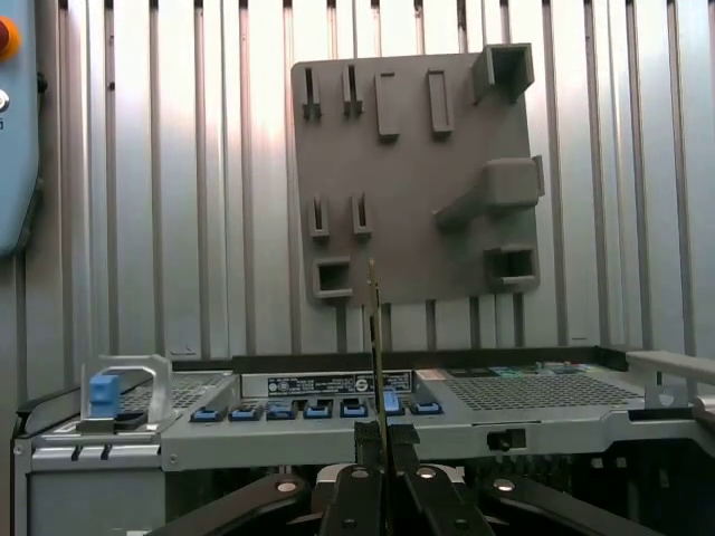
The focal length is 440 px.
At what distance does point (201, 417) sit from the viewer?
238mm

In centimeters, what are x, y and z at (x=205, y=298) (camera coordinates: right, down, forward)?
(-13.2, 2.1, 38.8)

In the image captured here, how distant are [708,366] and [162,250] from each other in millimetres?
413

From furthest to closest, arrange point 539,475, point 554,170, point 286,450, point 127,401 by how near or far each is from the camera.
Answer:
point 554,170, point 539,475, point 127,401, point 286,450

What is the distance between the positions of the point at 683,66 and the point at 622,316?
0.242m

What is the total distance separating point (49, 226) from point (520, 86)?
0.425m

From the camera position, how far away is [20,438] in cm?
21.6

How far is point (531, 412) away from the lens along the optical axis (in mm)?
240

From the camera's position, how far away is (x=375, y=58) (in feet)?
1.293

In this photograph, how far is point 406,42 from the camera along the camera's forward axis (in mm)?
401

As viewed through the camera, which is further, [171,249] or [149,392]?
[171,249]

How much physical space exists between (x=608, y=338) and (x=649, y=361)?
83mm

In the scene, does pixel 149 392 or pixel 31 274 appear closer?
pixel 149 392

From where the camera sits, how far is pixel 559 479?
373 millimetres

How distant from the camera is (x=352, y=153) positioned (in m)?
0.389

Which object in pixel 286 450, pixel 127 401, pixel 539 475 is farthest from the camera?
pixel 539 475

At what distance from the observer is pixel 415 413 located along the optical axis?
9.55 inches

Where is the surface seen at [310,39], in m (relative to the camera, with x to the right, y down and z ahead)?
(-0.041, -0.213, 0.399)

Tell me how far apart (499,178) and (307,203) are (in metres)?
0.168

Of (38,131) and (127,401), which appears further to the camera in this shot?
(38,131)

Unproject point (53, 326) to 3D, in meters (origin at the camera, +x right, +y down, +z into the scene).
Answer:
(-0.262, 0.045, 0.379)

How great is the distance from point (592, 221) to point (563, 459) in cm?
21.1

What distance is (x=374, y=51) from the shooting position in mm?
402
